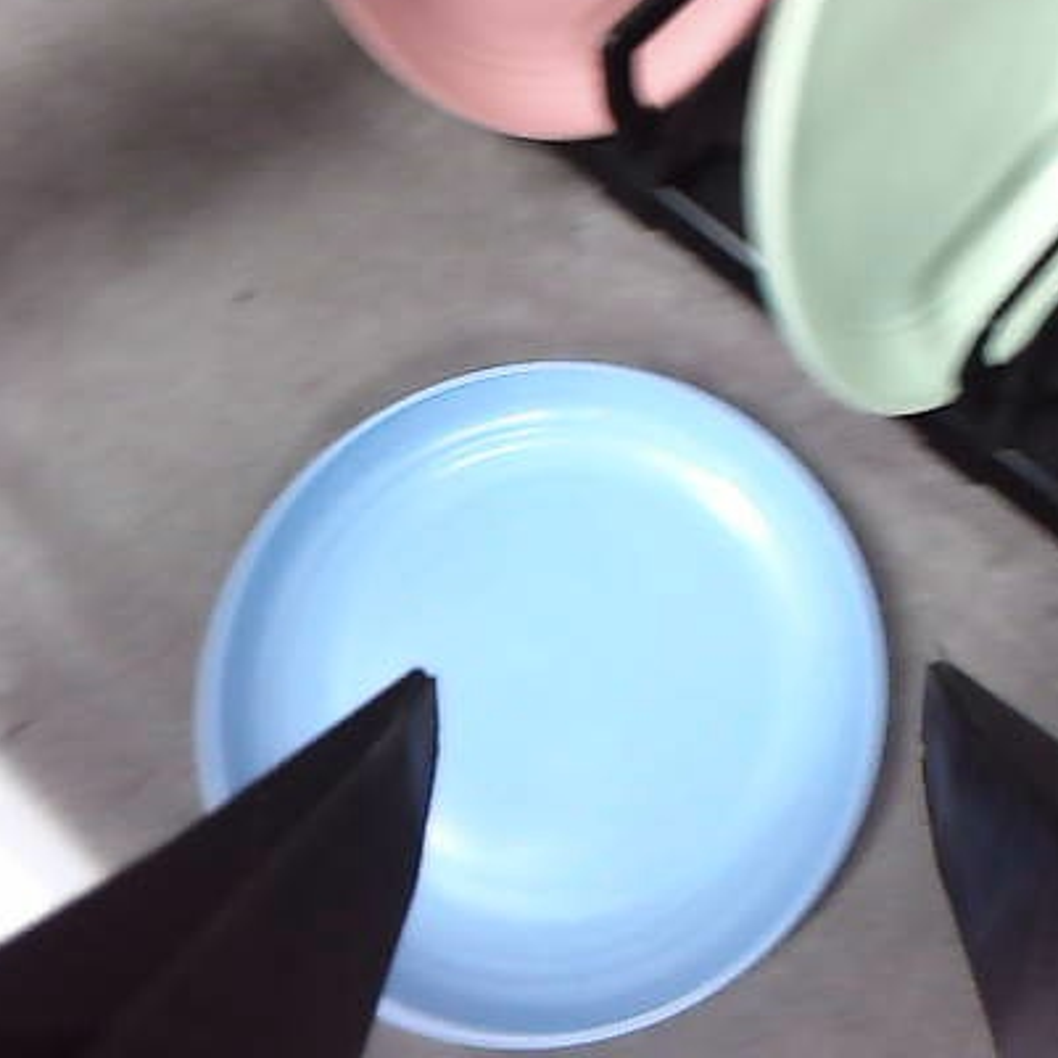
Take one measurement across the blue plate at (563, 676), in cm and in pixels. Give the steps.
Physical size ≈ 20.2 cm
Edge pixels: (343, 437), (766, 954)
Size in the image = √((766 - 343)² + (954 - 437)²) = 668 px
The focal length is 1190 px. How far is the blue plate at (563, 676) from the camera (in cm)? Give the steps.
Distance from the camera = focal length × physical size / size in the image = 1190 × 20.2 / 668 = 36.0 cm
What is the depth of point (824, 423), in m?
0.414
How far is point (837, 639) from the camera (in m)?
0.375
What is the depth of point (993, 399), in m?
0.390
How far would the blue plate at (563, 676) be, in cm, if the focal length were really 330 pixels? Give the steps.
Distance from the camera = focal length × physical size / size in the image = 330 × 20.2 / 668 = 10.0 cm
